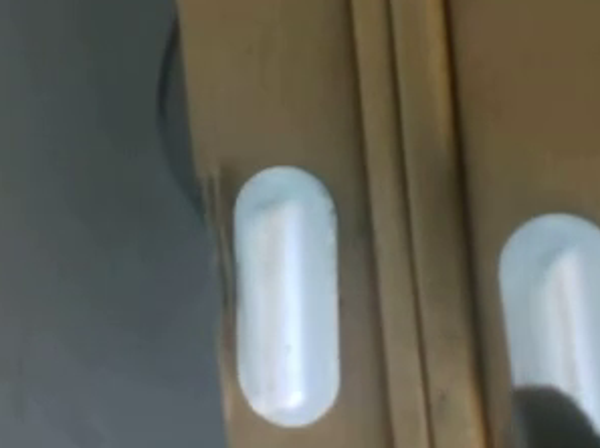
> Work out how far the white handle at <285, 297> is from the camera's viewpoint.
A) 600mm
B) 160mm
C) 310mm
B) 160mm
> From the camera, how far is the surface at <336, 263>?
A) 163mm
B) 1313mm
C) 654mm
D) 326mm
A) 163mm
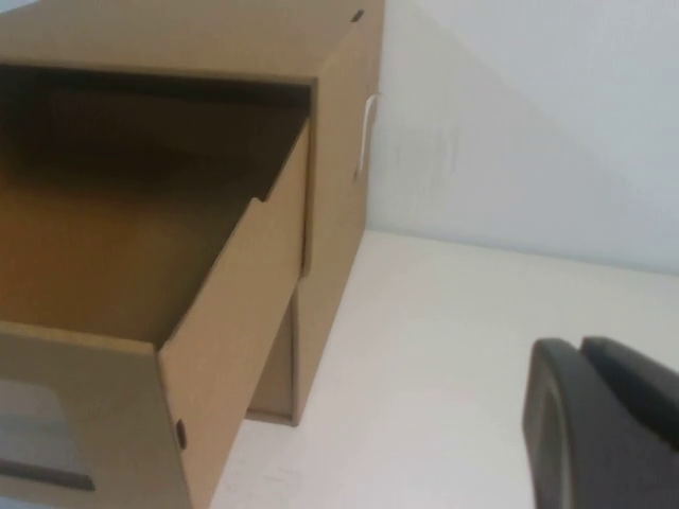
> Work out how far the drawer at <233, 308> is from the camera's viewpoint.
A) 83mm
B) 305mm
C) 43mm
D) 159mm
B) 305mm
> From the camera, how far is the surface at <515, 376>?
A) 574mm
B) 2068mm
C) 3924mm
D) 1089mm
A) 574mm
